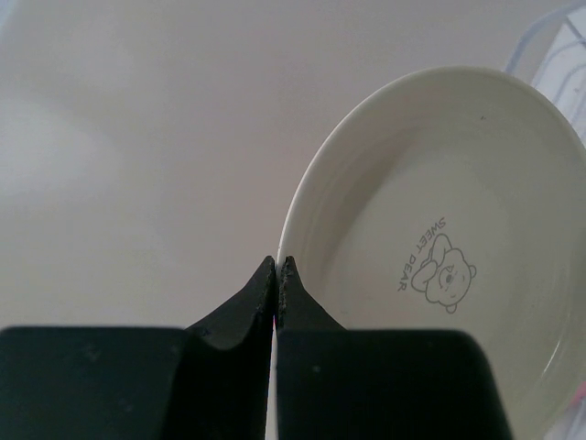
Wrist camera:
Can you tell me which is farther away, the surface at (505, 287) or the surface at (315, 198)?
It would be the surface at (505, 287).
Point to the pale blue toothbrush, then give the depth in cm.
I can't tell, because I don't see any pale blue toothbrush.
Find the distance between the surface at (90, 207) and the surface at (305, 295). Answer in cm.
Straight line: 33.5 cm.
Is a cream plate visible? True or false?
true
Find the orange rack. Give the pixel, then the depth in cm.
There isn't an orange rack in this view.
